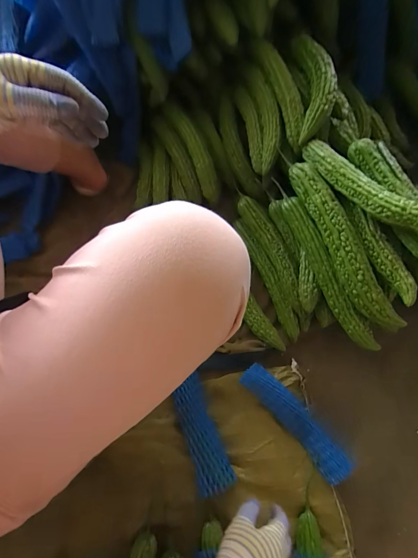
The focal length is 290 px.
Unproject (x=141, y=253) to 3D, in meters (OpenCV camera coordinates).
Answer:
(-0.048, -0.017, 0.212)

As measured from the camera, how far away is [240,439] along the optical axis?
1.755 feet

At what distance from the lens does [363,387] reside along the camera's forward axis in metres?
0.553

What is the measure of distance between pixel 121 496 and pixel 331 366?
45.1 cm

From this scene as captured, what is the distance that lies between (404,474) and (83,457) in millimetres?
540

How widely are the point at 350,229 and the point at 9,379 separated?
0.487 m

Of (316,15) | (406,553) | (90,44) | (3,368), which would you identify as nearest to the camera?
(3,368)

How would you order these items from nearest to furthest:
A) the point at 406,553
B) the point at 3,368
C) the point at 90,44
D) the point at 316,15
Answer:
the point at 3,368
the point at 406,553
the point at 90,44
the point at 316,15

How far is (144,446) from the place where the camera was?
1.719ft

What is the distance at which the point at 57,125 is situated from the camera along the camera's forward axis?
34.9 centimetres

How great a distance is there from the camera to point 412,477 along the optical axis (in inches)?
19.41

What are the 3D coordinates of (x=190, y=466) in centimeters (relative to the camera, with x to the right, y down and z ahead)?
(-3.1, 33.1, 50.4)

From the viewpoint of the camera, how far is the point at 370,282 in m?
0.454

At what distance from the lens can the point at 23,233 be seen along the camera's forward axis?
2.249 feet

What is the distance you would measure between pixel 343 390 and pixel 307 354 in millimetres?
95

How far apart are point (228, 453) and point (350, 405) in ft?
0.815

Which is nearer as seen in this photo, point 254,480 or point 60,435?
point 60,435

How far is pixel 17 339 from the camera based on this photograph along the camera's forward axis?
25.8 cm

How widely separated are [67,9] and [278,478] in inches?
37.17

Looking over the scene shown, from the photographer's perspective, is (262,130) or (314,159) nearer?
(314,159)

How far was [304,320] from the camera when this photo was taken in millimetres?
587

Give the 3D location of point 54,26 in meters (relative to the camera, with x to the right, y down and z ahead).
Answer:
(-0.305, -0.498, 0.616)
